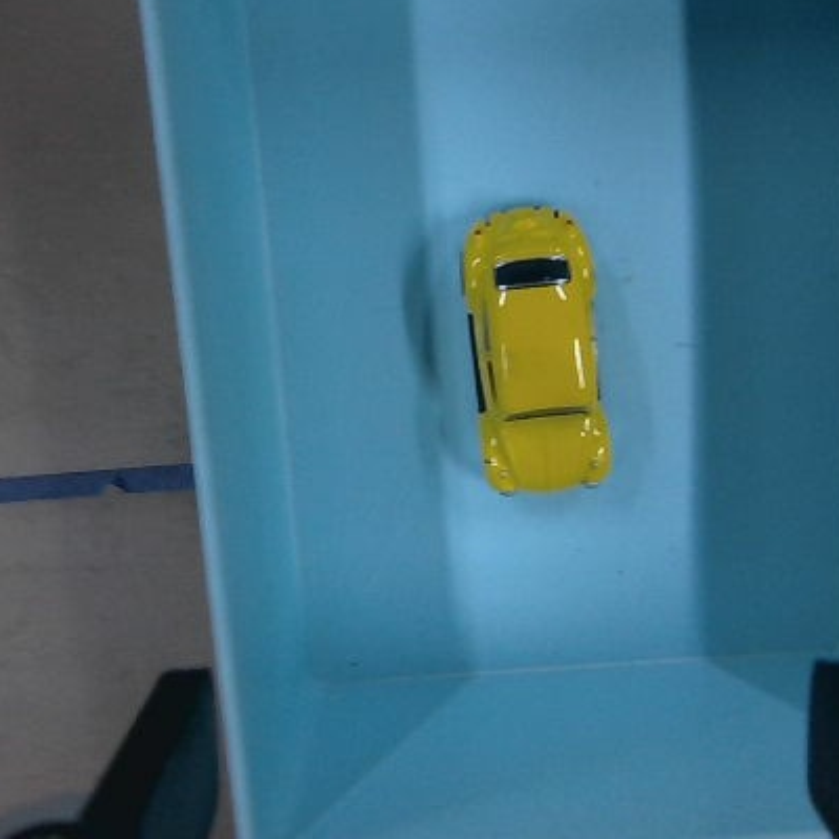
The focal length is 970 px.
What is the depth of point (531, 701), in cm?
37.6
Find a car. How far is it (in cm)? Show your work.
Location: (529, 284)
Edges: (520, 207), (552, 488)
Apparent size = sqrt((552 - 520)**2 + (488 - 207)**2) = 283 px
Real size ~ 10.3 cm
Distance from the camera = focal length * real size / apparent size = 970 * 10.3 / 283 = 35.3 cm
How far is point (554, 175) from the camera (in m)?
0.36
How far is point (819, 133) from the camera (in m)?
0.36
